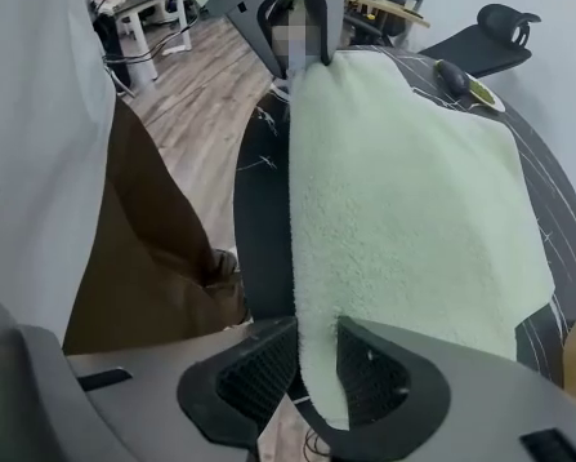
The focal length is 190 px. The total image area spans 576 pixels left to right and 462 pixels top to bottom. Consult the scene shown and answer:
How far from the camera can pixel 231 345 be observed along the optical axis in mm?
75

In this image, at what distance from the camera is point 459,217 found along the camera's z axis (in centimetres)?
12.3

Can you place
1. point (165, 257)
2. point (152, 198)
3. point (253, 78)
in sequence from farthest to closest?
1. point (253, 78)
2. point (165, 257)
3. point (152, 198)

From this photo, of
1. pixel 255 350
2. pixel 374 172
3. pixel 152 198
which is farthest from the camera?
pixel 152 198

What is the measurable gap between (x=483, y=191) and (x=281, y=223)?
196 mm

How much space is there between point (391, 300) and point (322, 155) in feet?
0.37

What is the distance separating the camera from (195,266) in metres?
0.55

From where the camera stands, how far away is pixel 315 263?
0.394ft

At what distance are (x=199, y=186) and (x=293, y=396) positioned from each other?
42.69 inches

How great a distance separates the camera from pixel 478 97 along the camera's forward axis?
9.29 inches

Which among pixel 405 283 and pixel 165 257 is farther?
pixel 165 257

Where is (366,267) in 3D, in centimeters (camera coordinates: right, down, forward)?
(5.0, 2.4, 11.7)

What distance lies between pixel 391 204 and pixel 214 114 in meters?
1.50

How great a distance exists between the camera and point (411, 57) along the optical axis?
0.938 ft

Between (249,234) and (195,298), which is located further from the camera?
(195,298)

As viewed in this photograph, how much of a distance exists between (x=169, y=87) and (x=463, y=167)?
2.21 m

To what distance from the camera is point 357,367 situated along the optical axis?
0.262ft

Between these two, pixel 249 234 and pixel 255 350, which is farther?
pixel 249 234

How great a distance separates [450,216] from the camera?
0.12m

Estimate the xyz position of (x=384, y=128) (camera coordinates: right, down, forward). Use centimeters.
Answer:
(8.4, -9.2, 14.6)

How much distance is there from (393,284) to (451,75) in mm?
420

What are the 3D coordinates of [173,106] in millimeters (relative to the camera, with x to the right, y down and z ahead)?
(-939, -966, 1300)

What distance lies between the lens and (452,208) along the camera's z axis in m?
0.12
